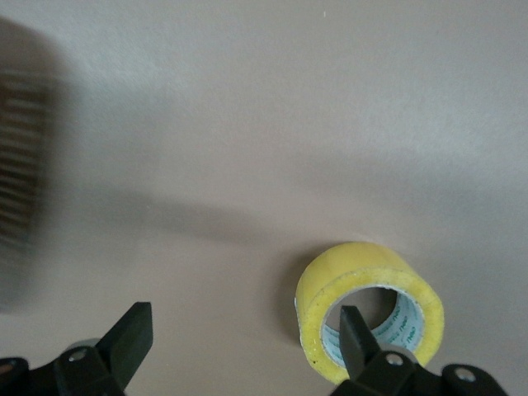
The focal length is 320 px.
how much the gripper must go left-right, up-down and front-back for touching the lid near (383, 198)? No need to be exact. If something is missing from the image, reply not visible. not visible
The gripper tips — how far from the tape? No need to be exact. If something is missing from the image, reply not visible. About 104mm.
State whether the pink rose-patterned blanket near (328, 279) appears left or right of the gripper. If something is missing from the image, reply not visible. not visible
